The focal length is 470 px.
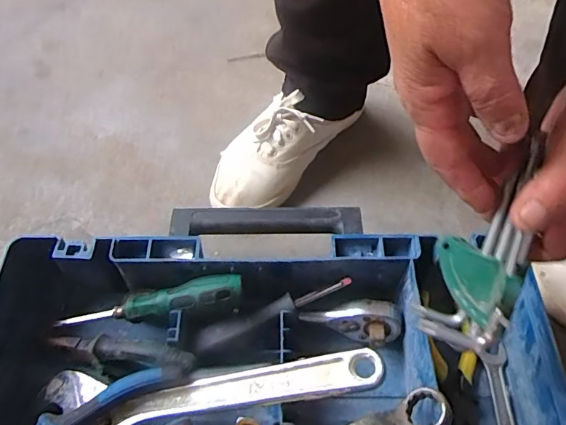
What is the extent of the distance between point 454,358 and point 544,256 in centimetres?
16.4

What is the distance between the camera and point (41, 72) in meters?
0.669

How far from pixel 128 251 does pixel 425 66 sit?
0.979 feet

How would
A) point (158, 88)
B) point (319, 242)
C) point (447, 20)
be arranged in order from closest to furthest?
point (447, 20) → point (319, 242) → point (158, 88)

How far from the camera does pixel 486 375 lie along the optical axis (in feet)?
1.380

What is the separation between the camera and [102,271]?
0.425 metres

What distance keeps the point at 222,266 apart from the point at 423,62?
9.96 inches

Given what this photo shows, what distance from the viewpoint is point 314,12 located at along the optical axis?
1.410 ft

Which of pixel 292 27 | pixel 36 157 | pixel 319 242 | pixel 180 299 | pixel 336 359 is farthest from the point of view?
pixel 36 157

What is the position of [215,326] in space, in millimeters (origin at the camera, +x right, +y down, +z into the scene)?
(-59, 99, 408)

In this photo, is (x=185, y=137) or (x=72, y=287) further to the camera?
(x=185, y=137)

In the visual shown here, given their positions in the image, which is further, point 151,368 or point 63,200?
point 63,200

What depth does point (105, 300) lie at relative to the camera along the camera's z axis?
46.8cm

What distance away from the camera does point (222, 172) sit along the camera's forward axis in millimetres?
540

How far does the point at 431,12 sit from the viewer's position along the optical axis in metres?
0.204

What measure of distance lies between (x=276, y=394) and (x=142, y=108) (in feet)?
1.416

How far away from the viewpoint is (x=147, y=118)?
61.9cm

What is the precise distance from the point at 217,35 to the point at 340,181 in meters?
0.331

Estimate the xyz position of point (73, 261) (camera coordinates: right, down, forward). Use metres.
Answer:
(-0.183, 0.043, 0.411)

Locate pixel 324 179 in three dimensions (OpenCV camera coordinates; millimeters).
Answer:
(50, -40, 566)

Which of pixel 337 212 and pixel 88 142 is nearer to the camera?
pixel 337 212

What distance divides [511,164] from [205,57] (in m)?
0.516

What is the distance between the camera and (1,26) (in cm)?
73.6
